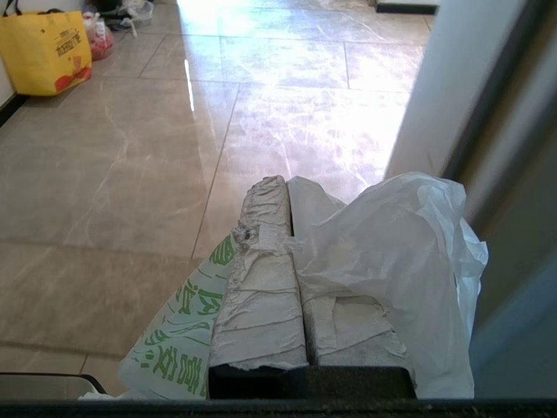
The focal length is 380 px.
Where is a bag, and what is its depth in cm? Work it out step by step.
Pixel: (40, 38)
Endpoints: (2, 58), (83, 28)
Span in the image = √((83 - 2)² + (58 - 28)²) = 86 px
True span ≈ 30.1 cm
Depth = focal length × true span / span in the image = 380 × 30.1 / 86 = 133.0 cm
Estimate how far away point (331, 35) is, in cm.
174.0
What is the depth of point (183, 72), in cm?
151.5
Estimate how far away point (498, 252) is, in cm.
37.1
